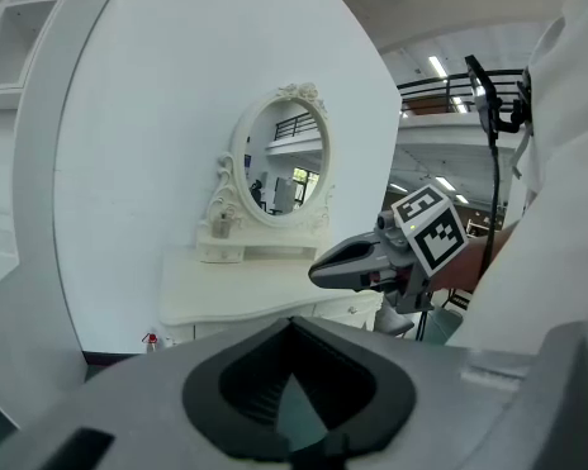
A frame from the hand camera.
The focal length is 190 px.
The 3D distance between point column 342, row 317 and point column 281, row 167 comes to 76.2 cm.
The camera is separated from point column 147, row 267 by 73.5 cm.
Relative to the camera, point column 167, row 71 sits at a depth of 54.0 cm.
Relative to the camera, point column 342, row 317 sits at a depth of 77.8 cm.
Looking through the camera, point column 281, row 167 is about 93.4 cm away.
